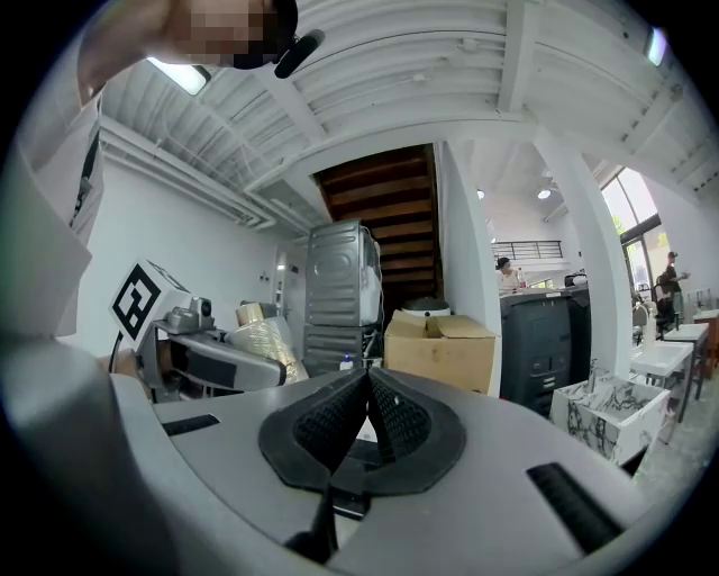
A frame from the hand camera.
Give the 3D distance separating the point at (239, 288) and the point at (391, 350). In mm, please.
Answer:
I get 2334 mm.
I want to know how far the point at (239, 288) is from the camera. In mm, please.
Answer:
2093 mm or so.
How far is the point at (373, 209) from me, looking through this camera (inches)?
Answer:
About 78.4 in from the camera.
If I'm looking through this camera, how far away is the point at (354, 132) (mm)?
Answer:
I'd say 1124 mm.
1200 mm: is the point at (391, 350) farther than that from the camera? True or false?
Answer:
False.
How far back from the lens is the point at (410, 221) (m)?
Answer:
Somewhere near 2.035 m.
